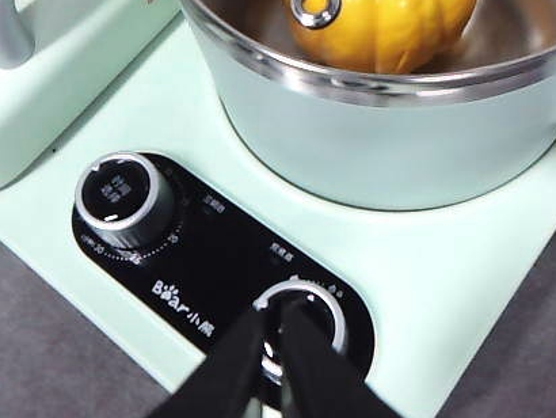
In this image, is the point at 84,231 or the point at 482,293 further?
the point at 84,231

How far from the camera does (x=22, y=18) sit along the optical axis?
0.793ft

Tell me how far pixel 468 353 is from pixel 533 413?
0.218 ft

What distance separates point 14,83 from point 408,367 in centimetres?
18.4

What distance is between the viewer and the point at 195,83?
0.883 ft

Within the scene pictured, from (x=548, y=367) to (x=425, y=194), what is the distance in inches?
3.96

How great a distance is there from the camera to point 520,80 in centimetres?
15.7

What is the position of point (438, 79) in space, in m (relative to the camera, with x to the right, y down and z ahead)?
(0.040, -0.033, 0.153)

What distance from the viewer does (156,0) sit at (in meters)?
0.265

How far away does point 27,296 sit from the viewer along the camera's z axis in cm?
30.2

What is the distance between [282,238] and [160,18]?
118mm

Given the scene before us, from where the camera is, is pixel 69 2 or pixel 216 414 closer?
pixel 216 414

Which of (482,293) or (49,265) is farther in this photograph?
(49,265)

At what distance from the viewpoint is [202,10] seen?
175 mm

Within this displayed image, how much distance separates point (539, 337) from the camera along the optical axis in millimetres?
266

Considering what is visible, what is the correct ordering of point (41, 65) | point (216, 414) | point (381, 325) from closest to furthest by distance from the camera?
1. point (216, 414)
2. point (381, 325)
3. point (41, 65)

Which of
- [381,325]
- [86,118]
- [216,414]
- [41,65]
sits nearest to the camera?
[216,414]

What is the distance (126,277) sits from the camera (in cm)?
23.7

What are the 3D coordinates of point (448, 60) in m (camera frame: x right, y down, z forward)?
(0.070, -0.062, 0.252)

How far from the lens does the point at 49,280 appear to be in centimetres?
24.3

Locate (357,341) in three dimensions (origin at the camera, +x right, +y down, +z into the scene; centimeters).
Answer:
(2.7, 4.6, 21.5)

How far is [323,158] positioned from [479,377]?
125 millimetres
